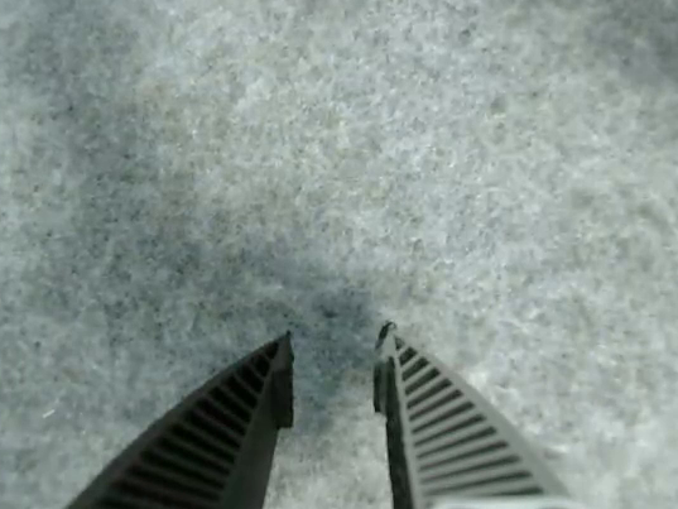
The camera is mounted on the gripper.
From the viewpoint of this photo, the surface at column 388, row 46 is 13.4cm away.
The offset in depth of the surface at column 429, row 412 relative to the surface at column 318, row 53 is -3.8cm.
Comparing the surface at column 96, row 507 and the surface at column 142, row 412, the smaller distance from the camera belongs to the surface at column 96, row 507.
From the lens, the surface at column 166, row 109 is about 14.0cm away.
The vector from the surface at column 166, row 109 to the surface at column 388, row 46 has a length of 5.6cm.
